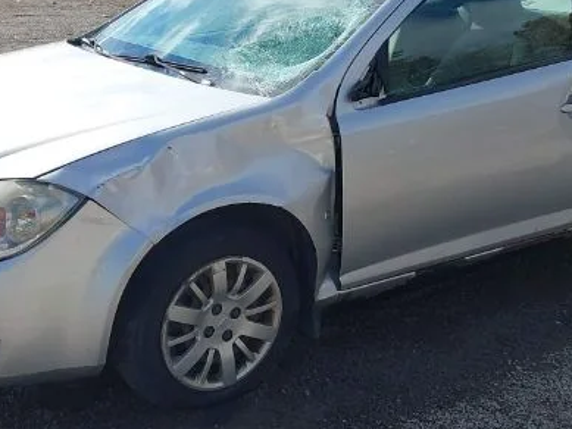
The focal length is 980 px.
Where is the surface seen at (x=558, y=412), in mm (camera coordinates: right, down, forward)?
(1021, 740, 3684)

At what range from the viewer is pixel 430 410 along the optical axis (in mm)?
3662

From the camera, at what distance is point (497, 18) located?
421 cm

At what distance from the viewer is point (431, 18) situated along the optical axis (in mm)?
3974

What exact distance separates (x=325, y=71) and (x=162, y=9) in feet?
4.13

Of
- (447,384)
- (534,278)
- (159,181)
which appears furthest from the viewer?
(534,278)

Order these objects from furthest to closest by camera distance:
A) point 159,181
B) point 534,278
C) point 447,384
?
point 534,278 > point 447,384 > point 159,181

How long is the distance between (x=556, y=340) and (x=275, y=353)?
52.6 inches

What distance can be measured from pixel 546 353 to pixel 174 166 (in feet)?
6.09

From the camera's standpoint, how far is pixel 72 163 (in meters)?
3.16

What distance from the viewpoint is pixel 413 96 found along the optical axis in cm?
384

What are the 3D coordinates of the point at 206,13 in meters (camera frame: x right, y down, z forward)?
(-0.35, -0.89, 4.34)

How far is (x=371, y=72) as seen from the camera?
3.75 metres

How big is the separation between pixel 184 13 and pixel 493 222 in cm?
167

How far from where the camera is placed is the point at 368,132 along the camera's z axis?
3.68 metres

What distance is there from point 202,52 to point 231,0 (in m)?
0.43

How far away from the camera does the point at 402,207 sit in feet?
12.6

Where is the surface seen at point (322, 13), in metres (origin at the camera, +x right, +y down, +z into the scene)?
(0.15, -0.82, 3.98)

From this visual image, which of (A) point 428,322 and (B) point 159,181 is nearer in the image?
(B) point 159,181

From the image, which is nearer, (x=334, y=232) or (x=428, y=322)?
(x=334, y=232)

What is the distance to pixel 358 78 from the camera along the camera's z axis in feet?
12.2

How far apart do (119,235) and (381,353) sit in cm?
141
